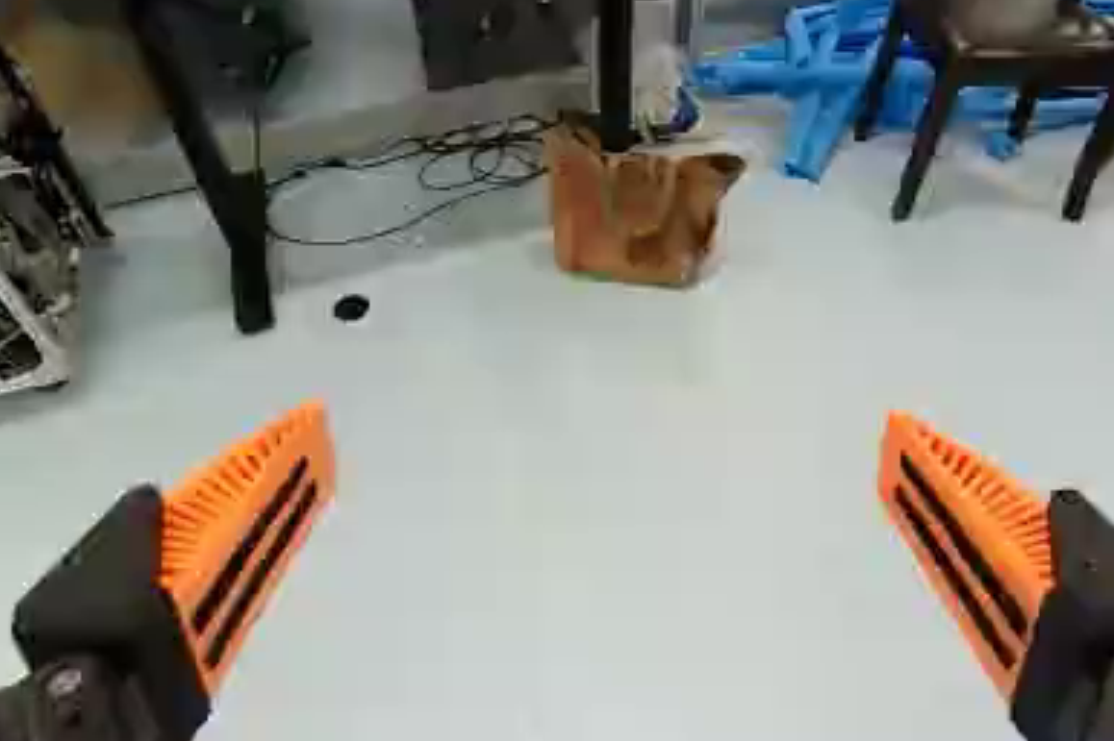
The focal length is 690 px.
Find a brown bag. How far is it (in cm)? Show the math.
Position in the image: (636, 217)
Endpoints: (548, 194), (716, 226)
Span in the image = √((716 − 548)² + (226 − 194)²) = 171 px
Physical span ≈ 34.7 cm
Distance from the camera = focal length × physical span / span in the image = 690 × 34.7 / 171 = 140.0 cm
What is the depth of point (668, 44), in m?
1.799
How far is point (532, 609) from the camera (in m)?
0.972
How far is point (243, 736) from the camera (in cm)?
84.6
